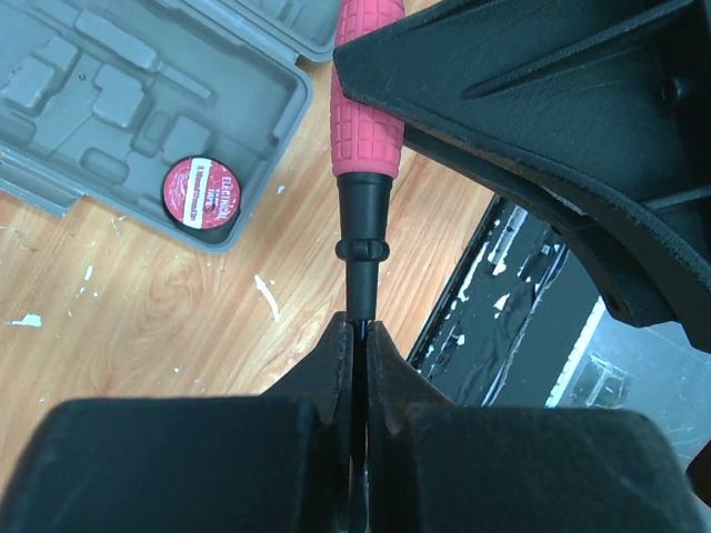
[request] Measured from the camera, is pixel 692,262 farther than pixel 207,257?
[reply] No.
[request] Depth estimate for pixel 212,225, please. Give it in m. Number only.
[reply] 0.253
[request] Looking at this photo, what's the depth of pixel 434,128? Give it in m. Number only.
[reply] 0.108
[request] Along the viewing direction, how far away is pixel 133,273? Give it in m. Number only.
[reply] 0.263
